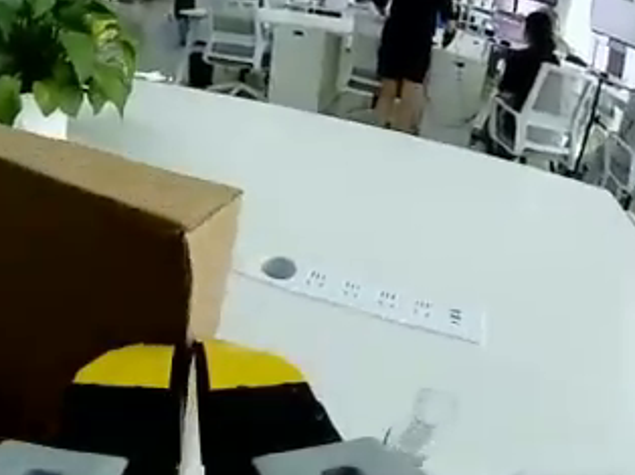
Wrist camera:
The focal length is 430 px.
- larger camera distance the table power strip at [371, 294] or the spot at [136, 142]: The spot at [136, 142].
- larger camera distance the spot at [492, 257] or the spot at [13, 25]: The spot at [492, 257].
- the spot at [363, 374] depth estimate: 38.0 centimeters.
